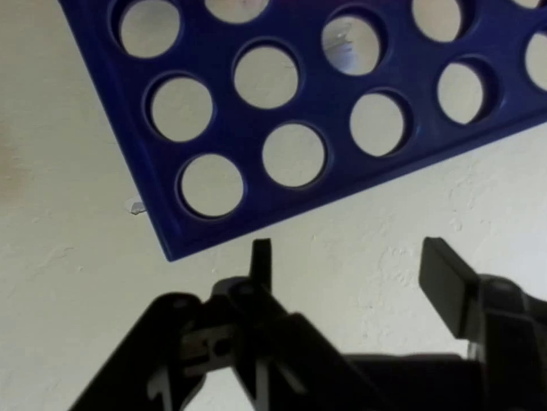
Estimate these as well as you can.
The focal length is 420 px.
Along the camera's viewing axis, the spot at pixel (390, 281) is 35.4 cm out.
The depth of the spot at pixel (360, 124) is 34.2 cm.
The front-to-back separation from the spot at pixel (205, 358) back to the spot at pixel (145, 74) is 4.4 cm.
